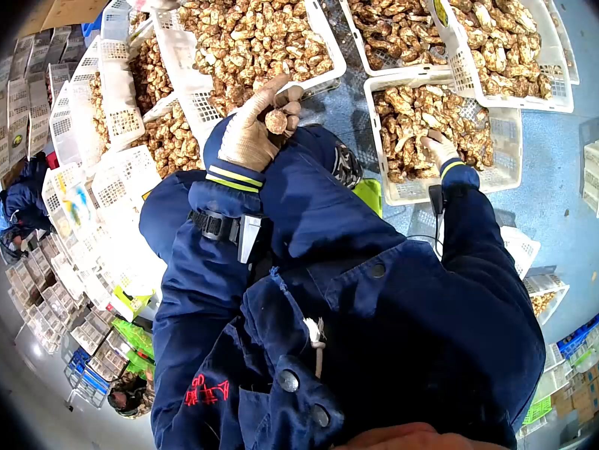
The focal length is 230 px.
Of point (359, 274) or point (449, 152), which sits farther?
point (449, 152)

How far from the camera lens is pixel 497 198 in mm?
649

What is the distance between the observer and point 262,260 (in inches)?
14.28

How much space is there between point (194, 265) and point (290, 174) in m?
0.192

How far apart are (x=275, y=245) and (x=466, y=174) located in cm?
41.0

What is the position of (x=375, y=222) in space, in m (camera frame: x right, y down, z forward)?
(0.129, -0.005, 0.374)

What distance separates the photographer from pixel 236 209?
0.934 ft

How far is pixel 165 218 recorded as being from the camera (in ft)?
1.183

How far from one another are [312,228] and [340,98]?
510 mm

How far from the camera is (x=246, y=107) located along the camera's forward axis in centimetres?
25.7

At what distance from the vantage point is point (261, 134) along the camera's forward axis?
290 mm

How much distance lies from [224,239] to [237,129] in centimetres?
14.3

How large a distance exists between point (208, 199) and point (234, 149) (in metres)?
0.071

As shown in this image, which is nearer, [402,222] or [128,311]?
[402,222]

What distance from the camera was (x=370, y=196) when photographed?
25.77 inches

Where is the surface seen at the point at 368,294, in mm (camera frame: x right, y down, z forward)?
(62, 63, 192)

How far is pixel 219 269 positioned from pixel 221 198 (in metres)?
0.095

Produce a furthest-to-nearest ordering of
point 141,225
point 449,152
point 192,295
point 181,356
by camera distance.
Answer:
point 449,152, point 141,225, point 192,295, point 181,356

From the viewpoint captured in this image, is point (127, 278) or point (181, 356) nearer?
point (181, 356)

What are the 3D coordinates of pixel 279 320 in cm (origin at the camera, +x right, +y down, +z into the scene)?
(-2.0, 8.9, 20.2)

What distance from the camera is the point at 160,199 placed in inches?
14.19

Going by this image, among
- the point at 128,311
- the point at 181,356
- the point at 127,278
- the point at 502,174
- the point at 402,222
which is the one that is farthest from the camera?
the point at 128,311

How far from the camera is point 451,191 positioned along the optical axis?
412mm
